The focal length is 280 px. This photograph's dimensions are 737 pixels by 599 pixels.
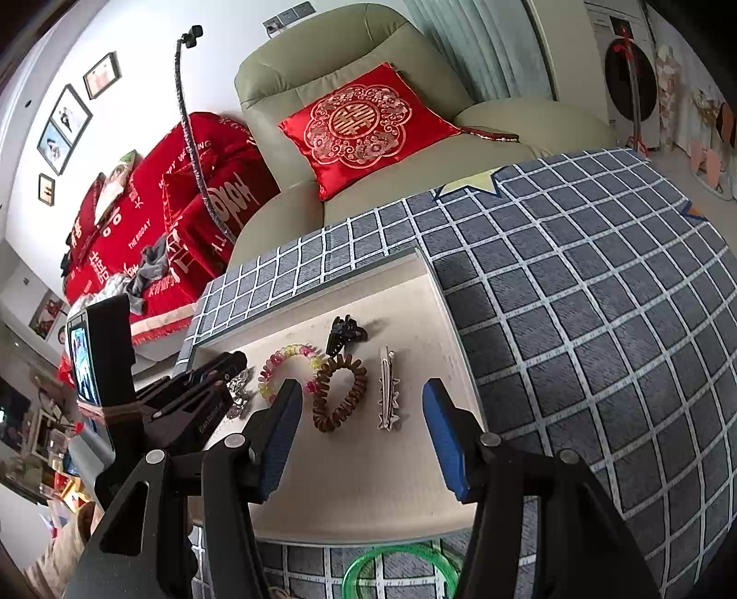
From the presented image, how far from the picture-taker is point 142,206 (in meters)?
1.19

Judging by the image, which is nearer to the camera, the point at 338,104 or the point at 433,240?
the point at 433,240

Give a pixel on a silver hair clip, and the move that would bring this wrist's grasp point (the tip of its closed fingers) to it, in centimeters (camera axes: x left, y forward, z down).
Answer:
[387,396], offset (-1.8, 6.6, 2.2)

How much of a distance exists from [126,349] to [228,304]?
295 mm

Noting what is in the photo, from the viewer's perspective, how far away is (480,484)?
62 mm

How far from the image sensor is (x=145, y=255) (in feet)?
3.23

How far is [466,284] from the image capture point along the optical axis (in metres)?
0.23

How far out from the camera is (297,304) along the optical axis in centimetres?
27.1

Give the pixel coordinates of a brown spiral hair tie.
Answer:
(340, 392)

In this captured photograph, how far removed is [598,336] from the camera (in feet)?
0.49

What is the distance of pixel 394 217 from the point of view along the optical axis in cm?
33.5

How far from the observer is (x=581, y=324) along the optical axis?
0.16m

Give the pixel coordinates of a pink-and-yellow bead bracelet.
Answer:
(287, 363)

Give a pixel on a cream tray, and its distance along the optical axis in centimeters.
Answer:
(369, 484), 16.8 centimeters

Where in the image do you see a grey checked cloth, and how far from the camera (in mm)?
[599,322], 154 mm

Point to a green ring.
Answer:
(400, 571)

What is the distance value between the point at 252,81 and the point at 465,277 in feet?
3.51

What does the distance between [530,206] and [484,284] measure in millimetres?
119

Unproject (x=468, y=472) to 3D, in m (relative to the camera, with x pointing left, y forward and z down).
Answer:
(-0.030, 0.066, 0.044)

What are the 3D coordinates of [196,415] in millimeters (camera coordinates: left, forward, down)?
(97, 140, 60)

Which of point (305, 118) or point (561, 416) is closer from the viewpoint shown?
point (561, 416)

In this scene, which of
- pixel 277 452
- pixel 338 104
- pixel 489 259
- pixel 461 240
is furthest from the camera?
pixel 338 104

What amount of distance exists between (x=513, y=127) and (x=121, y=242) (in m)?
2.08
